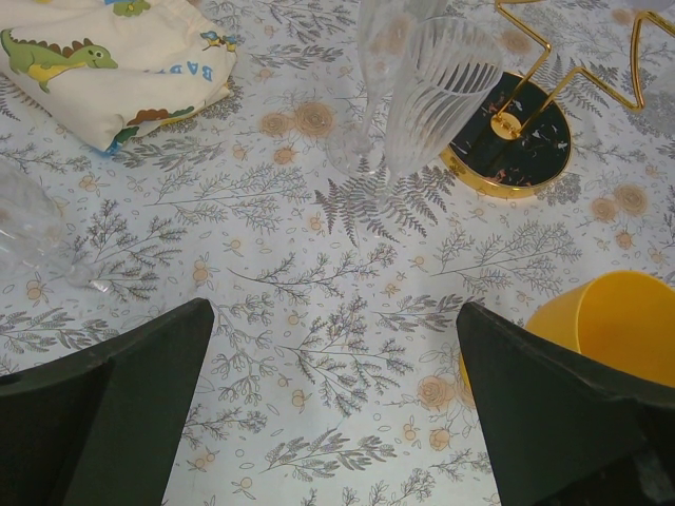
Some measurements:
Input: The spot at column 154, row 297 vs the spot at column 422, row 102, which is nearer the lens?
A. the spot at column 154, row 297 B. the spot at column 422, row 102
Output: B
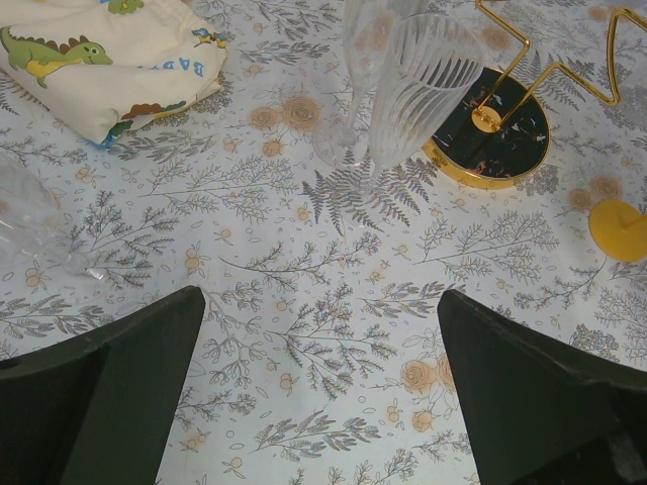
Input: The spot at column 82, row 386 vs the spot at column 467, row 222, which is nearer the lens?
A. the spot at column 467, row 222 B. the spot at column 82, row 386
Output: B
